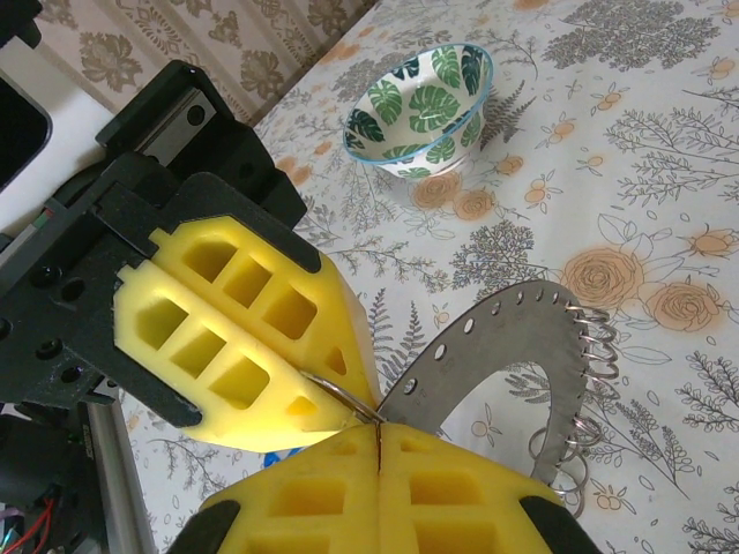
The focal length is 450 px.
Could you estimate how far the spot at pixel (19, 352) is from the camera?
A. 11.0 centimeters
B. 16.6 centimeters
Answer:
A
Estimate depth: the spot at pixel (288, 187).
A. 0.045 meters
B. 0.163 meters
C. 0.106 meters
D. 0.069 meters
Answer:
B
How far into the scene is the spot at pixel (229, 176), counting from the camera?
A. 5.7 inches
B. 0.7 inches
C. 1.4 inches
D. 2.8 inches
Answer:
A
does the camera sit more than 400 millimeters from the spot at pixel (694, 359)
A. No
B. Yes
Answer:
A
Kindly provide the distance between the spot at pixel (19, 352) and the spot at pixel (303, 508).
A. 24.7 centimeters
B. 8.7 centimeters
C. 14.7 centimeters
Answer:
B
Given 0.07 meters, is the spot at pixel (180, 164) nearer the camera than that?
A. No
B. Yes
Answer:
A
